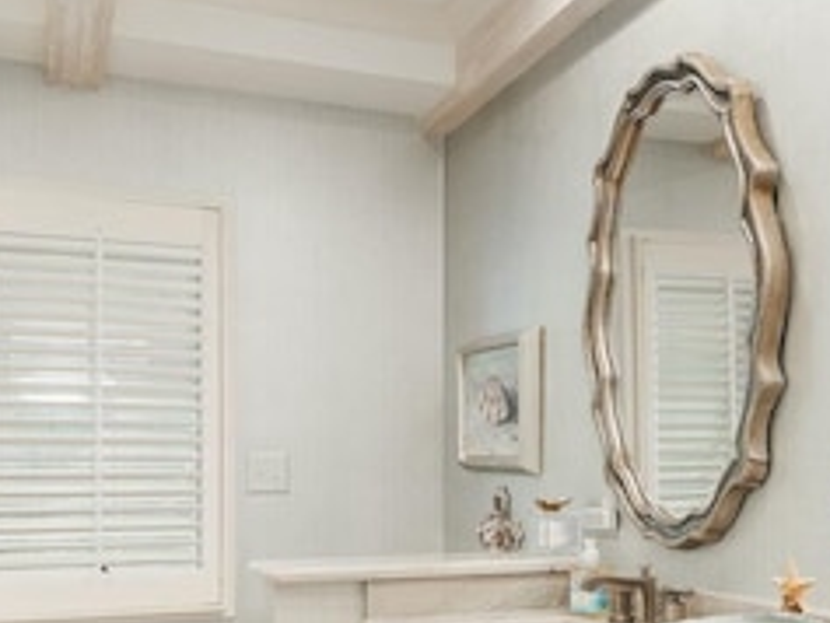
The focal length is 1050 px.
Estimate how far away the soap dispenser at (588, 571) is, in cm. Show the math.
Edges: (582, 529), (591, 615)
Actual size ≈ 20.0 cm
Size in pixels = √((591 - 582)² + (615 - 529)²) = 86 px
Distance = focal length · actual size / size in pixels = 1050 · 20.0 / 86 = 244.2 cm
